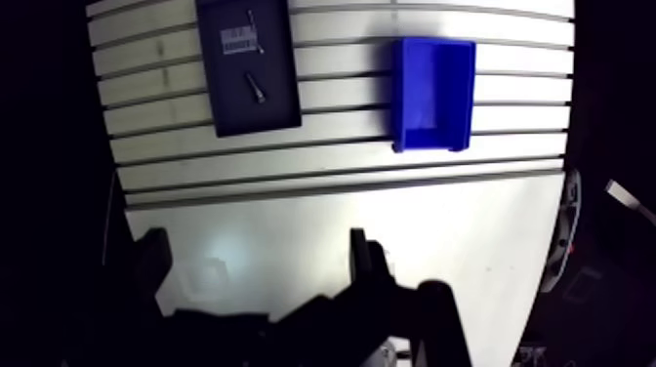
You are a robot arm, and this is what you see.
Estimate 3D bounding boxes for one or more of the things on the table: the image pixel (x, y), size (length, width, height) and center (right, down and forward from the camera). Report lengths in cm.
- blue plastic bin: [433, 78]; [16.1, 11.0, 7.4]; [14.3, -12.6, 50.5] cm

